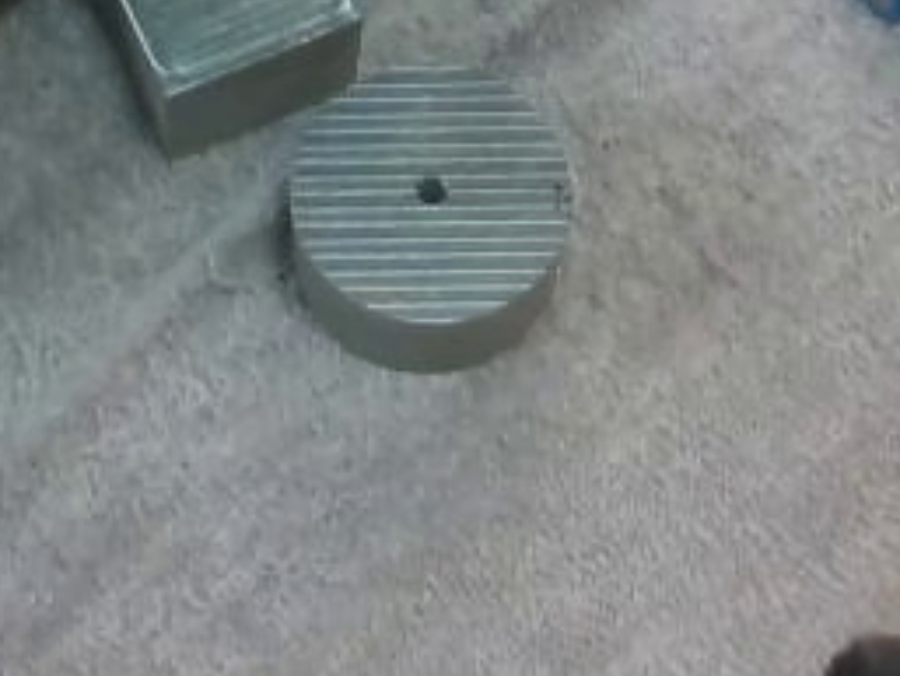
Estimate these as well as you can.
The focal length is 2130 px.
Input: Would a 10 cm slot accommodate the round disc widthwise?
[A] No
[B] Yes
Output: B
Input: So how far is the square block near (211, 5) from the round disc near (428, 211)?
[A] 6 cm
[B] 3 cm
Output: A
